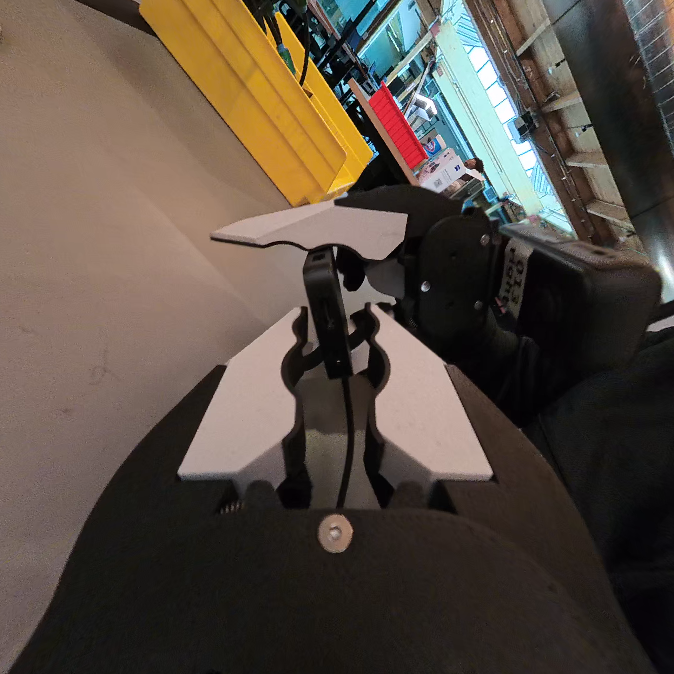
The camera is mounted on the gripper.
Q: What distance separates point (60, 327) from the camera (cm)?
A: 14.0 cm
Q: What distance separates point (99, 287) from the camera (cm)?
A: 16.1 cm
Q: What distance separates point (586, 297) from the camera (cm)?
A: 9.9 cm
